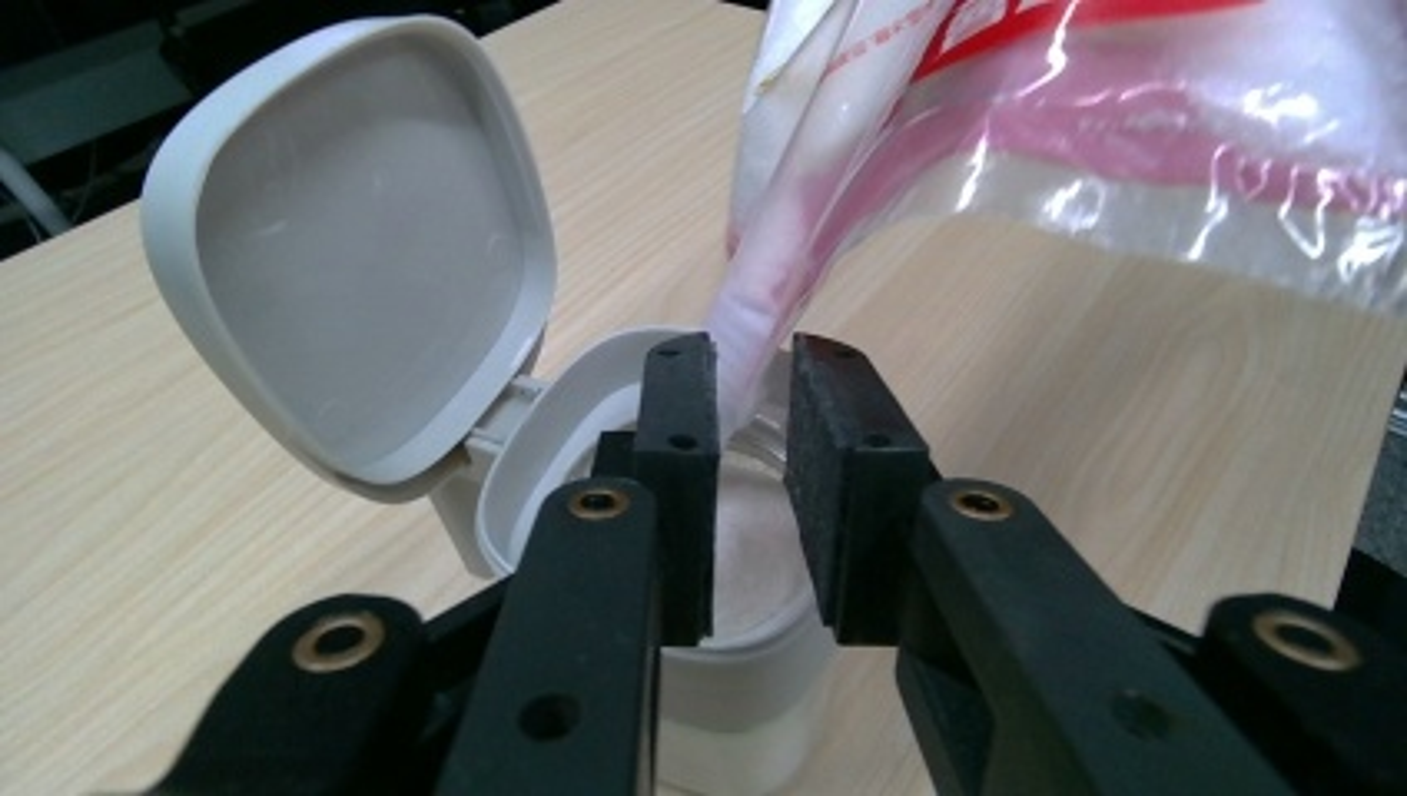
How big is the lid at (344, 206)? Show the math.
True size ≈ 7.6 cm
Endpoints: (252, 68), (484, 416)
Size in the image = sqrt((484 - 252)^2 + (416 - 68)^2) = 418 px
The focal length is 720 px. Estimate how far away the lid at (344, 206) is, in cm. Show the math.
Depth = focal length * true size / size in the image = 720 * 7.6 / 418 = 13.1 cm
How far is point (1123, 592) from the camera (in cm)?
22.8
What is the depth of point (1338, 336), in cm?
29.3
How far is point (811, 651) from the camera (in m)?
0.138
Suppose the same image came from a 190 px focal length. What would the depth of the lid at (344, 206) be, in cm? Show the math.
Depth = focal length * true size / size in the image = 190 * 7.6 / 418 = 3.5 cm
